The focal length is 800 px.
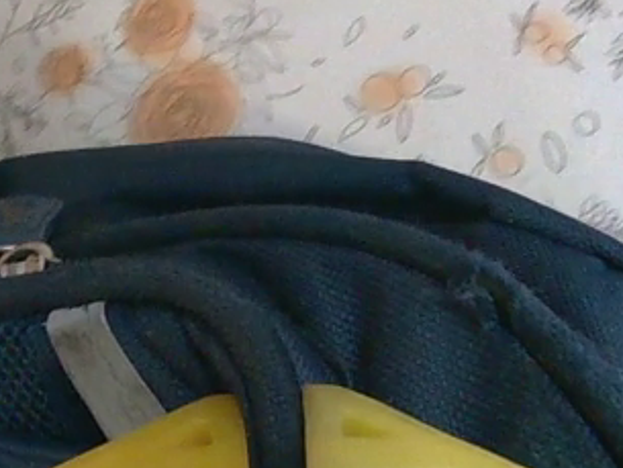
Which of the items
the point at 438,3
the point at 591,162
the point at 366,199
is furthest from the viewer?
the point at 438,3

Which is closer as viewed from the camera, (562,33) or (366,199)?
(366,199)

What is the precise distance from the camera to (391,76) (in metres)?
0.233

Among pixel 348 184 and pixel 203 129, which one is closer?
pixel 348 184

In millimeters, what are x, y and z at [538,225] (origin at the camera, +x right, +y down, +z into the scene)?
(45, -2, 162)

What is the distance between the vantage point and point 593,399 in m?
0.113

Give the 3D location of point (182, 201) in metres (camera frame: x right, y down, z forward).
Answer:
(-0.028, -0.007, 0.170)

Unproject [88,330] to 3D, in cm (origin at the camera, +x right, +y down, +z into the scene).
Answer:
(-3.3, 1.4, 11.7)

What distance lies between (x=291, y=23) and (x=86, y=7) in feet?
0.275

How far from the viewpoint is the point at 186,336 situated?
0.356 ft

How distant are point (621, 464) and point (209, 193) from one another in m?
0.096

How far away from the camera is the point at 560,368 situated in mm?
117

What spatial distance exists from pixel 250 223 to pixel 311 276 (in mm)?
17

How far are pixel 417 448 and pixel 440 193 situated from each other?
96 millimetres

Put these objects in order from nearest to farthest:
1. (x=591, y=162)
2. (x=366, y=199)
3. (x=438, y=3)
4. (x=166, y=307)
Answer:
1. (x=166, y=307)
2. (x=366, y=199)
3. (x=591, y=162)
4. (x=438, y=3)

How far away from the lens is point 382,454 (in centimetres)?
7.8

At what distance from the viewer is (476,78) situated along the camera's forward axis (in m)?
0.224

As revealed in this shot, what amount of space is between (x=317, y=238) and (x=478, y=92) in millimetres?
100

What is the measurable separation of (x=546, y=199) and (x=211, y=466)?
0.152 metres

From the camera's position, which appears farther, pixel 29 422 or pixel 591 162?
pixel 591 162

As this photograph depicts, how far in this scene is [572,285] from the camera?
15.3 cm

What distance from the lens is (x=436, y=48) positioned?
0.231 metres

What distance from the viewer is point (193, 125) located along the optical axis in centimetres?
24.9
